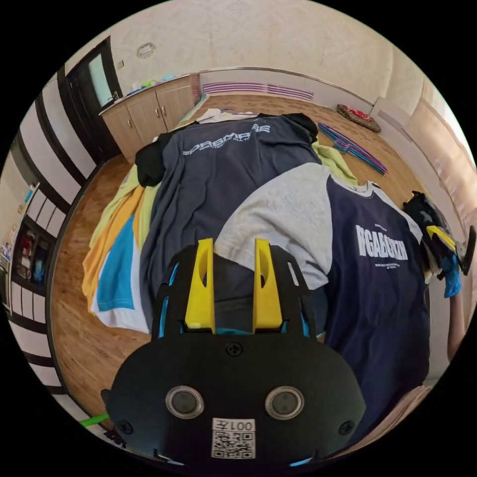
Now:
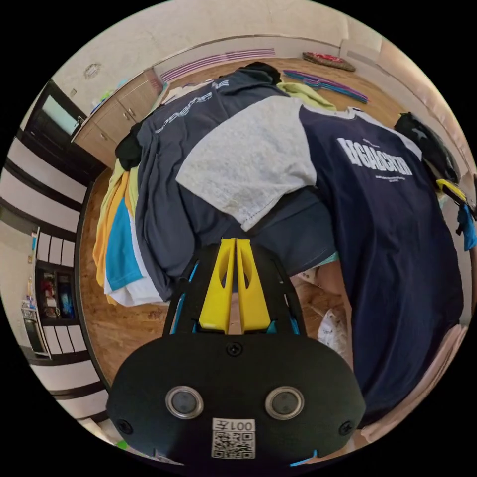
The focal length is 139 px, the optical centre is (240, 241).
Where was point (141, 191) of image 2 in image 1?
[153, 225]
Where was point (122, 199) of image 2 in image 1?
[130, 218]
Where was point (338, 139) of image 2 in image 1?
[355, 227]
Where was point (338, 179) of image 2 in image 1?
[344, 271]
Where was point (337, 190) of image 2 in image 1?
[339, 280]
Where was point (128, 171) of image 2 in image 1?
[143, 187]
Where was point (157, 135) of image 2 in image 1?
[183, 159]
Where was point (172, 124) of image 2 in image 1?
[201, 153]
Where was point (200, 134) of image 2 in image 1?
[229, 182]
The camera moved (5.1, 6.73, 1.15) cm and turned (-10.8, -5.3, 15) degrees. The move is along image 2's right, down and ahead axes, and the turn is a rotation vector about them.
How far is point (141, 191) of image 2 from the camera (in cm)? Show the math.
In image 1: (153, 225)
Lens distortion: too large to triangulate
Estimated depth ≈ 23.5 cm
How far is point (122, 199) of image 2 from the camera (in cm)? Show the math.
In image 1: (130, 218)
Lens distortion: too large to triangulate
Estimated depth ≈ 26.2 cm
